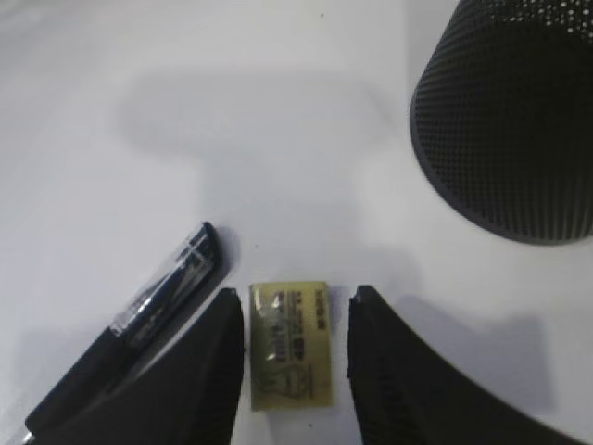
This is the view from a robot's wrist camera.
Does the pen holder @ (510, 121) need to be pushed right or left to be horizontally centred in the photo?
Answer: left
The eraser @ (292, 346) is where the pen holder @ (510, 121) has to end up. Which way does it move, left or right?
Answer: left
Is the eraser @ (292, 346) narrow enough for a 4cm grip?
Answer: yes
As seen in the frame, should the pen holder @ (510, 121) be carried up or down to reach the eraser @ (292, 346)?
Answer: down
